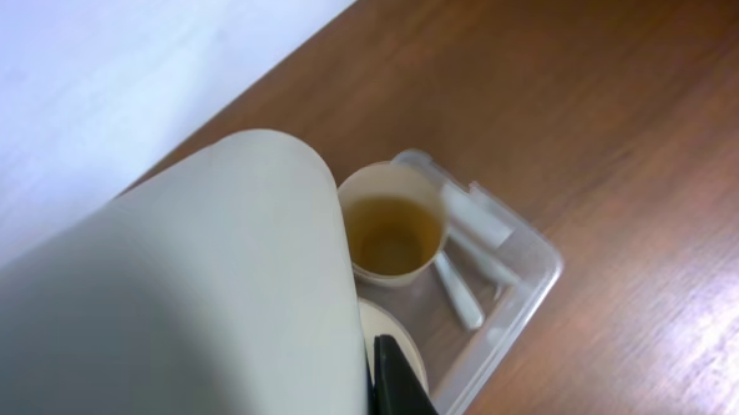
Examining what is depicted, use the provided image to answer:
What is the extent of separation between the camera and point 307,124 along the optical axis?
0.537 metres

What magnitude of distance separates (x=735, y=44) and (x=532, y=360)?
0.483m

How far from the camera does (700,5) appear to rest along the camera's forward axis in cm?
53.6

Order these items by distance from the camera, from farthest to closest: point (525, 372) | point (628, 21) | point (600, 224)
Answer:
point (628, 21) > point (600, 224) > point (525, 372)

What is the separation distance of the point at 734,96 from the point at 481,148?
1.035ft

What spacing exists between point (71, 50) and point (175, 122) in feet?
0.499

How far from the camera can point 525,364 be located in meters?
0.421

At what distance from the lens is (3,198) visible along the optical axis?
0.419 meters

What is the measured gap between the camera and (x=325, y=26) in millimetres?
585

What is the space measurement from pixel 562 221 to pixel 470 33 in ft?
0.936

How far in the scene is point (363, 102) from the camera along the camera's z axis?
1.769 ft

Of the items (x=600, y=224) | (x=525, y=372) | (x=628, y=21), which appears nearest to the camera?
(x=525, y=372)

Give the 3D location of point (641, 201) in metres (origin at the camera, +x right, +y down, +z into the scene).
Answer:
(0.314, -0.007, 0.463)

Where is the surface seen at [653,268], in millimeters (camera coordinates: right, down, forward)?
(312, 67, 438)

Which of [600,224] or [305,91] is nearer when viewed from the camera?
[600,224]

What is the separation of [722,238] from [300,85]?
0.537m

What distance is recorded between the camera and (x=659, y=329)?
1.373 feet

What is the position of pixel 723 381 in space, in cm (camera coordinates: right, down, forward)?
(35.4, 17.5, 39.8)

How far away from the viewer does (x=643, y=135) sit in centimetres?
48.8

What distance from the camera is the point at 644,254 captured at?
0.444 meters

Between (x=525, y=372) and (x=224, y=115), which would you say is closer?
(x=525, y=372)

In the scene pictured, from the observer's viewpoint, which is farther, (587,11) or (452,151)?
(587,11)

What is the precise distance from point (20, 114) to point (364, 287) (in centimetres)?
37.5
